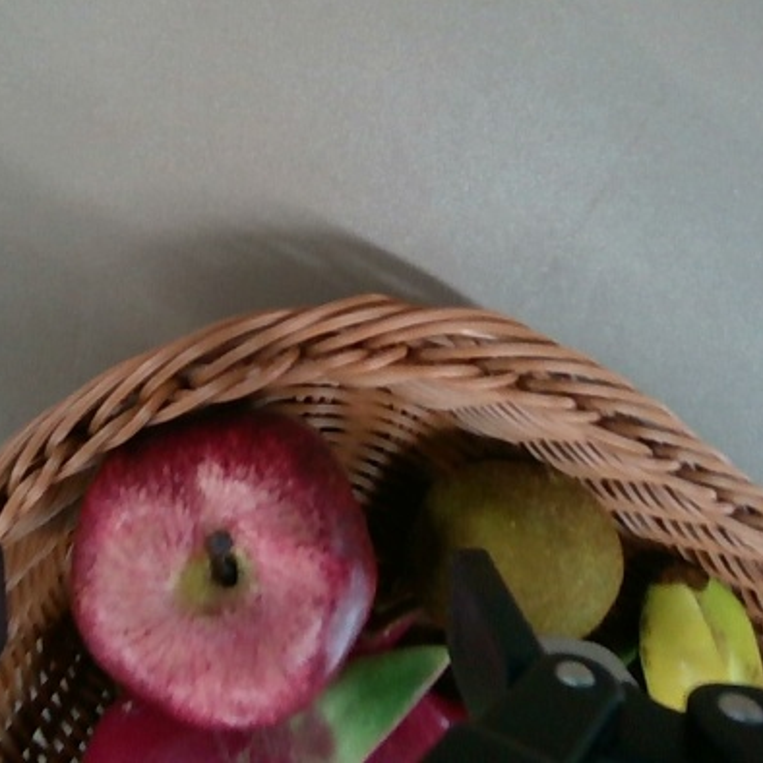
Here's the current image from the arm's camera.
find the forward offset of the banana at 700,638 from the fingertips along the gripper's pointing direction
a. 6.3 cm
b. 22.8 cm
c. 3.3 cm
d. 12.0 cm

a. 6.3 cm

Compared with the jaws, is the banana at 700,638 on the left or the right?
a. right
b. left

a. right

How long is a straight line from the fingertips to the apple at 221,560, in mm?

7 mm

